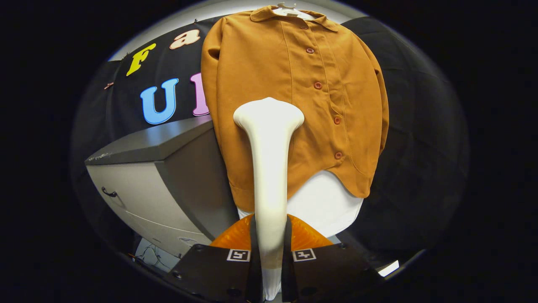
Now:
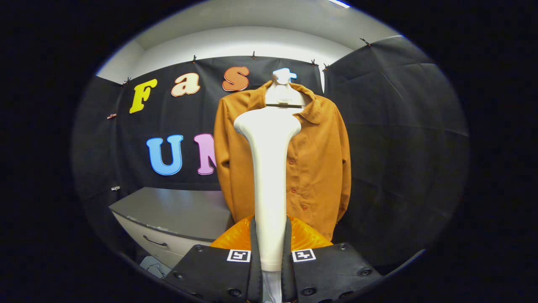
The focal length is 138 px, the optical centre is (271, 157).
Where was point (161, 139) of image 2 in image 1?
[155, 87]
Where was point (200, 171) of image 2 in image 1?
[195, 111]
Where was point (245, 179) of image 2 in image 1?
[243, 68]
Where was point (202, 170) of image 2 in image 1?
[197, 110]
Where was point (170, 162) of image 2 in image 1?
[163, 108]
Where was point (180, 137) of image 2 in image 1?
[176, 80]
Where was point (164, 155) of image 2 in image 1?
[157, 103]
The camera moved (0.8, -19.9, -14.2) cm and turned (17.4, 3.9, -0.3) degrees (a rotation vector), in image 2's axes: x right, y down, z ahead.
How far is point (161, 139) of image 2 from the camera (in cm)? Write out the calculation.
Match in image 1: (155, 87)
Lens distortion: too large to triangulate
Depth ~ 75.7 cm
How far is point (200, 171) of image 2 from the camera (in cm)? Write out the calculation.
Match in image 1: (195, 111)
Lens distortion: too large to triangulate
Depth ~ 87.7 cm
